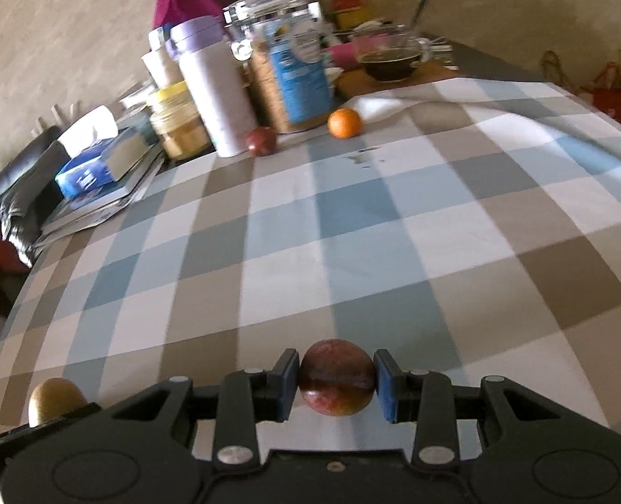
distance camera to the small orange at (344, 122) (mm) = 365
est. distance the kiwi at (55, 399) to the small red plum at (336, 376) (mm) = 194
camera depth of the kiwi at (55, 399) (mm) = 166
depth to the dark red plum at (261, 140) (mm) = 384
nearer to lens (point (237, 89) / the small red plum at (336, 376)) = small red plum at (336, 376)
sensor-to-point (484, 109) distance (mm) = 341
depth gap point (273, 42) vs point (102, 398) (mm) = 131
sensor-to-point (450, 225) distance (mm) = 236
